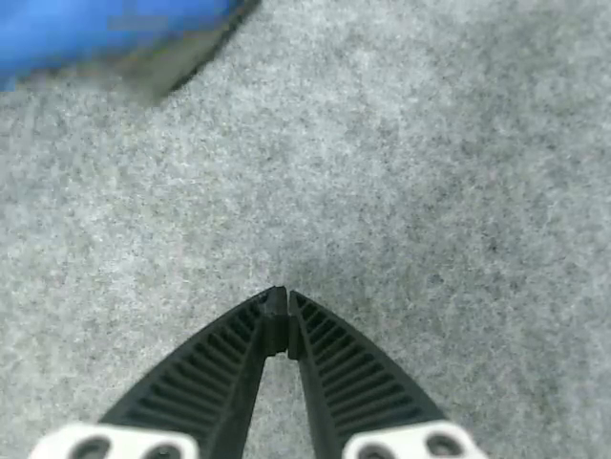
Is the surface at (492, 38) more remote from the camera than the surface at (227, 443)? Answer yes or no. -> Yes
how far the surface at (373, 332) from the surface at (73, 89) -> 0.128 metres
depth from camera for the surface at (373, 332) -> 0.133 metres
